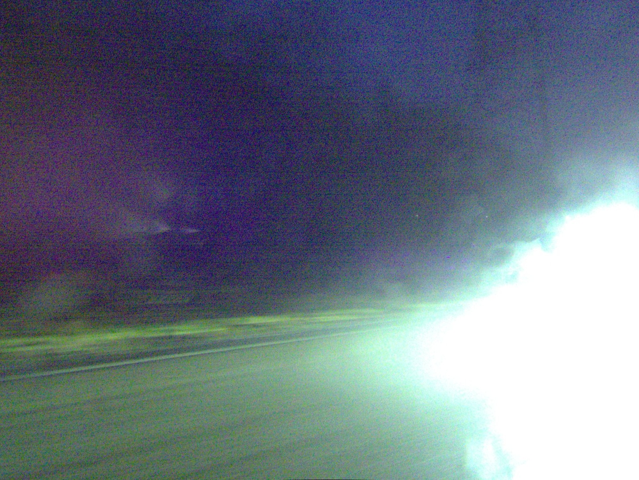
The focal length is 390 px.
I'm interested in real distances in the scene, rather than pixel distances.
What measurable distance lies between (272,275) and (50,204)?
5.61 meters

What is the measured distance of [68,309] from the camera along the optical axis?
7839 millimetres

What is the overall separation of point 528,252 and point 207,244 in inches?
592

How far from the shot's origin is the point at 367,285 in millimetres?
12234

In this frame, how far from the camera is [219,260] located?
429 inches

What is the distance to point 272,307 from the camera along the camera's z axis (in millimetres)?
9608

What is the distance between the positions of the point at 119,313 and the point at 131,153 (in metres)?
5.15

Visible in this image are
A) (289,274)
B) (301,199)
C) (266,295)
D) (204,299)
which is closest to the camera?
(204,299)

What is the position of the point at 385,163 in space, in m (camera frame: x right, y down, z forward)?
(3.02, -3.35, 17.95)

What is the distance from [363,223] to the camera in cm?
1631

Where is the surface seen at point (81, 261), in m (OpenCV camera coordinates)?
(-5.44, 0.47, 9.14)

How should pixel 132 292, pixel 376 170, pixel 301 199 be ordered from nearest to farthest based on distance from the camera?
pixel 132 292
pixel 301 199
pixel 376 170

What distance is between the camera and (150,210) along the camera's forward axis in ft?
39.5

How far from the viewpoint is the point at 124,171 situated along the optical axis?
1121 centimetres

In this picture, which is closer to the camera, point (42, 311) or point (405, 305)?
point (42, 311)

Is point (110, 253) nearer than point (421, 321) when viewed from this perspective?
No

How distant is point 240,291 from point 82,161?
4709 millimetres

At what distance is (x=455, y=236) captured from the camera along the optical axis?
1801 cm

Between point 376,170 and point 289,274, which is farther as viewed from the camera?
point 376,170

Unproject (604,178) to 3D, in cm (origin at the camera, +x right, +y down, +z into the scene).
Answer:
(3347, -691, 4535)

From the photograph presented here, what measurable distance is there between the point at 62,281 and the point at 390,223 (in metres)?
12.5

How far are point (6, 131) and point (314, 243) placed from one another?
8457mm

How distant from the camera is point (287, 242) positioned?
12.8m
